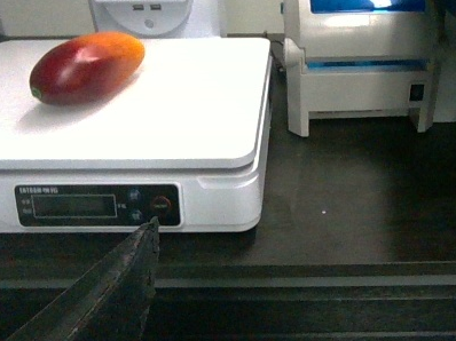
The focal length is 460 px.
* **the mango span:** 4.4 in
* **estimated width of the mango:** 2.4 in
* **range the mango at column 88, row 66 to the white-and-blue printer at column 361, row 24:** 10.7 in
